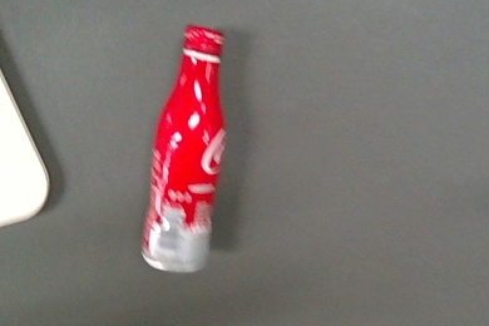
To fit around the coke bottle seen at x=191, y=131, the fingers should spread 5 centimetres.
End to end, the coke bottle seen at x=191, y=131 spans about 18 centimetres.
